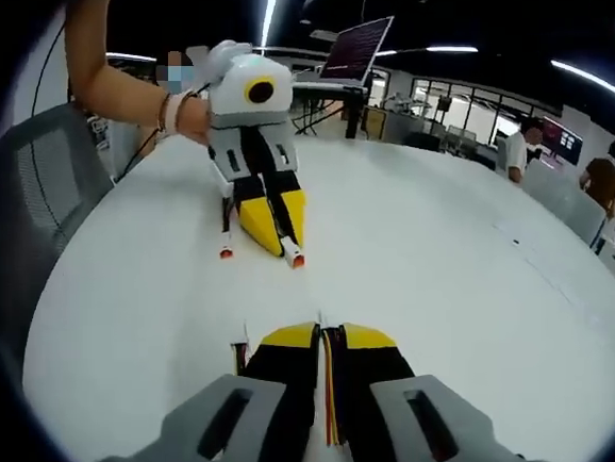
Query: Estimate the distance from the camera to the spot at column 359, row 279. (in cm) Format: JSON
Result: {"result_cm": 16.4}
Query: Find the distance between the spot at column 449, row 87 and the camera. (in cm) Format: JSON
Result: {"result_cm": 424.9}
Query: What's the camera depth reading for the spot at column 369, row 249 in cm? Format: JSON
Result: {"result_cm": 19.5}
Query: The spot at column 455, row 159 is how far from the camera in cm? Format: JSON
Result: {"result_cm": 69.8}
Query: Range to the spot at column 259, row 93 in cm? Format: JSON
Result: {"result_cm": 16.2}
